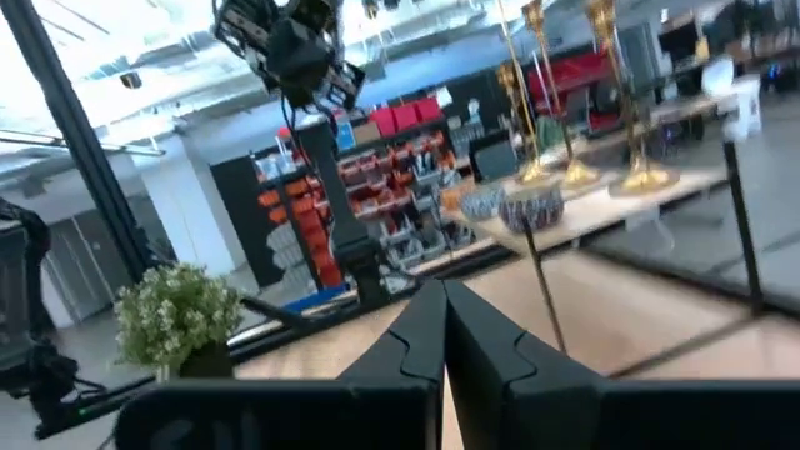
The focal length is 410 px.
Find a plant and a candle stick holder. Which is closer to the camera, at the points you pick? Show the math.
Plant: at (176, 310), depth ≈ 57.3 cm
Candle stick holder: at (648, 179), depth ≈ 40.8 cm
Depths: 40.8 < 57.3
Closer to the camera: candle stick holder
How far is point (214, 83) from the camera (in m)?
4.721
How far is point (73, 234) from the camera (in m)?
4.401
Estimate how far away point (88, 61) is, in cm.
375.9
